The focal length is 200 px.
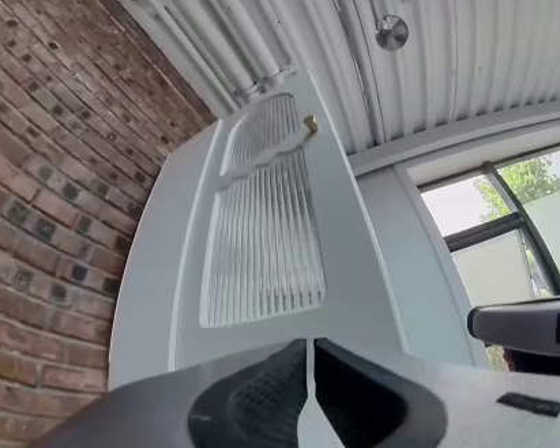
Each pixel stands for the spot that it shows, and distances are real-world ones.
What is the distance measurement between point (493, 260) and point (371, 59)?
1.925 m

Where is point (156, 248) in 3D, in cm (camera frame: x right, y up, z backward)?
(-25.9, -4.8, -40.4)

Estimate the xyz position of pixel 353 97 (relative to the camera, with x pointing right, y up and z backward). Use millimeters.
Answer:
(566, 1039, -1469)

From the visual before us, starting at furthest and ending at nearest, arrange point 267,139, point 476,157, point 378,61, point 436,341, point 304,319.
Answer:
1. point 476,157
2. point 378,61
3. point 436,341
4. point 267,139
5. point 304,319

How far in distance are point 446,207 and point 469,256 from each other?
1.758 feet

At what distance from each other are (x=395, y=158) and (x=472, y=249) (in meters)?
1.093

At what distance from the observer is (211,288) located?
0.282 metres

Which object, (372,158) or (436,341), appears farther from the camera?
(372,158)

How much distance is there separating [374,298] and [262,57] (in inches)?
48.12

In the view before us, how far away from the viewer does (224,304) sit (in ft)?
0.833

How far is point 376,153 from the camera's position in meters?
1.784

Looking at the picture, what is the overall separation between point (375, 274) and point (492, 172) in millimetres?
2464

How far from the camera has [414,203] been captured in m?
1.475

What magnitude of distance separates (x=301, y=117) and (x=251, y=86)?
3.021ft

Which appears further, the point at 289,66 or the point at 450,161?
the point at 450,161

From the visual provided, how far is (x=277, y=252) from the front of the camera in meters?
0.237

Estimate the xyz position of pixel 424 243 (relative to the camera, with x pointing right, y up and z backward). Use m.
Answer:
(1.057, -0.130, -1.292)

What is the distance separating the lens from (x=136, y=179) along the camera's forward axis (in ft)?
2.052

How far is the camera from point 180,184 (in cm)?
49.3

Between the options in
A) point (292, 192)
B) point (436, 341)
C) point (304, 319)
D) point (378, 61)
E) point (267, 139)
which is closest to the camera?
point (304, 319)

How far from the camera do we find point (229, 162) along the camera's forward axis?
0.442m

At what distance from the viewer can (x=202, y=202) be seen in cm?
40.5

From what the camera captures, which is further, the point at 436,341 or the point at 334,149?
the point at 436,341
